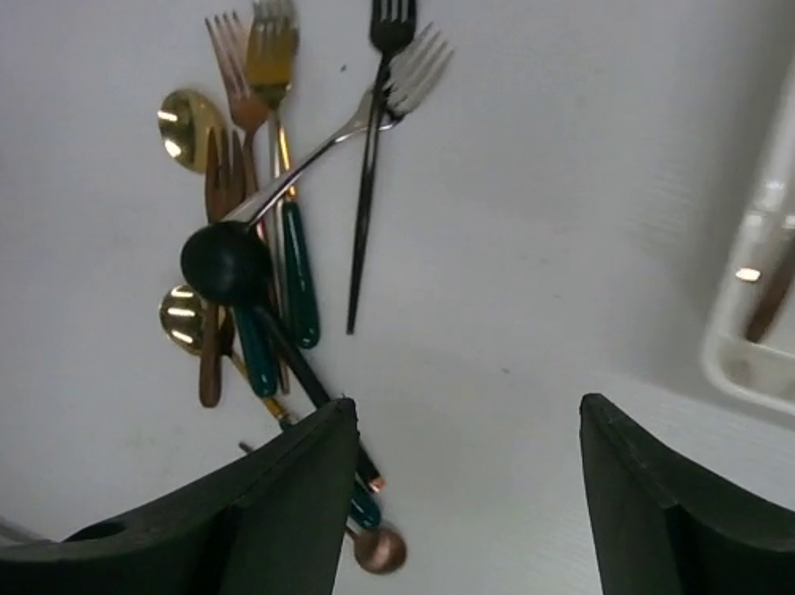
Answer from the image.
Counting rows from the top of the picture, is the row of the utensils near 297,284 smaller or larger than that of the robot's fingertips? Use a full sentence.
The row number is smaller for the utensils near 297,284.

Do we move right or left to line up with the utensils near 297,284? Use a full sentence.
The lateral correction needed for the utensils near 297,284 is to the left.

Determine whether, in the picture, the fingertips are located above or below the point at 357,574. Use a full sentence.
In the picture, the fingertips are above the point at 357,574.

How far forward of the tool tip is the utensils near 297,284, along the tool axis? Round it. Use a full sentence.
Ignoring sideways offset, the utensils near 297,284 is ahead of the fingertips along the approach axis by 17cm.

